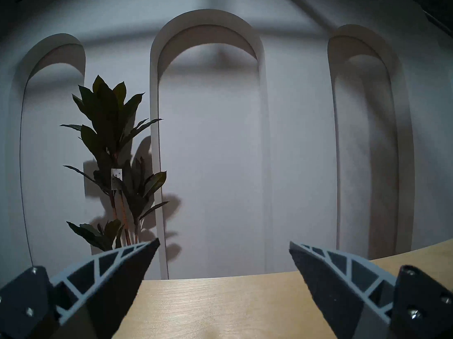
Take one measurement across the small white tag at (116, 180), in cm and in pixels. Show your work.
True size ~ 12.3 cm
Edge pixels: (116, 168), (116, 189)
Size in the image = 189 - 168 = 21 px
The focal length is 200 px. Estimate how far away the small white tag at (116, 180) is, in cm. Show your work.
Depth = focal length * true size / size in the image = 200 * 12.3 / 21 = 117.1 cm
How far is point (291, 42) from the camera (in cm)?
134.2
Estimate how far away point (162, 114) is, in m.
1.48
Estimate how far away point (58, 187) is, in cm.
141.7
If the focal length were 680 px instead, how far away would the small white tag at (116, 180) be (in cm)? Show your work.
Depth = focal length * true size / size in the image = 680 * 12.3 / 21 = 398.3 cm
